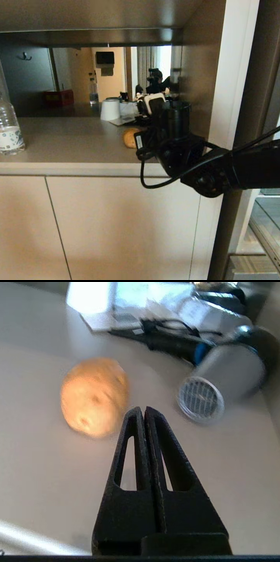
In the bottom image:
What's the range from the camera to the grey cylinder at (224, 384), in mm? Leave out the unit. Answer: 260
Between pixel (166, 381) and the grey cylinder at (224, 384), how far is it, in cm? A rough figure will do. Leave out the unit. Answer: 10
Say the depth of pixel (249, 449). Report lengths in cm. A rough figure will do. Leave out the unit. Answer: 27
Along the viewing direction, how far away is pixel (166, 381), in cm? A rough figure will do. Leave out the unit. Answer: 35
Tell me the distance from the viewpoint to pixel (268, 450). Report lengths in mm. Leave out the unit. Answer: 277
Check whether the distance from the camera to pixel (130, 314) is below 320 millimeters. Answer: no
